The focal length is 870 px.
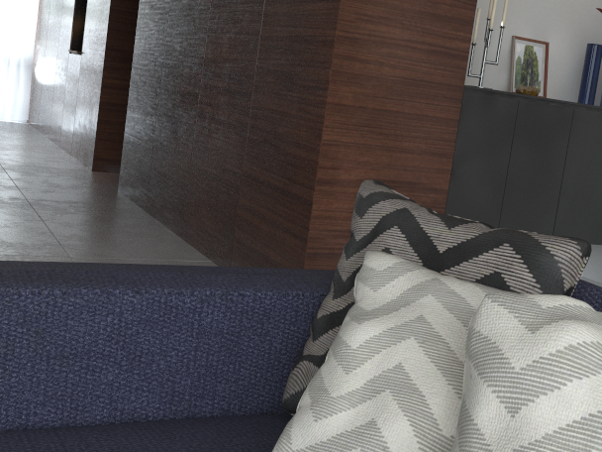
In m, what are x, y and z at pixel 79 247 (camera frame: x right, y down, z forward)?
(-0.95, 0.09, 3.87)

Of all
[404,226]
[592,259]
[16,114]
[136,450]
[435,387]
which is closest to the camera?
[435,387]

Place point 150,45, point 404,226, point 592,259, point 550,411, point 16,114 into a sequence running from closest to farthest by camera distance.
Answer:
point 550,411 → point 404,226 → point 592,259 → point 150,45 → point 16,114

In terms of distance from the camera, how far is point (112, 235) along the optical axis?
13.8 feet

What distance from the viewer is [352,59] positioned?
2.98 m

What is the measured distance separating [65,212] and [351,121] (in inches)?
84.5

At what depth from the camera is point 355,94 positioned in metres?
3.01

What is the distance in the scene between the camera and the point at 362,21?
2968mm

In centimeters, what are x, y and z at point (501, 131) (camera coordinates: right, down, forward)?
(78, -37, 334)

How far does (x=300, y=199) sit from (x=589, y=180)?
4.24 ft

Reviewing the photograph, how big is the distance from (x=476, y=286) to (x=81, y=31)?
22.4 feet

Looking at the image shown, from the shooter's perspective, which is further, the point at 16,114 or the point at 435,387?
the point at 16,114

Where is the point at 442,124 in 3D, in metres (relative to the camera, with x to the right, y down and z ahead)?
(0.52, -0.37, 3.18)

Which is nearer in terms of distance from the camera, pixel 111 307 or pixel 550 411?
pixel 550 411

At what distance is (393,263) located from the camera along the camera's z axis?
1252 millimetres

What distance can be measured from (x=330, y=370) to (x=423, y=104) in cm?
212

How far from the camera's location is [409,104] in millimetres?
3110

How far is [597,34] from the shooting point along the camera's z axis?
12.9ft

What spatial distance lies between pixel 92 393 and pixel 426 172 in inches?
81.0

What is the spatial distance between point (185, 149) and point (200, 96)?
303 millimetres

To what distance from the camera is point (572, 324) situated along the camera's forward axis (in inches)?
35.8

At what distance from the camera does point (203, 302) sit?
138 centimetres
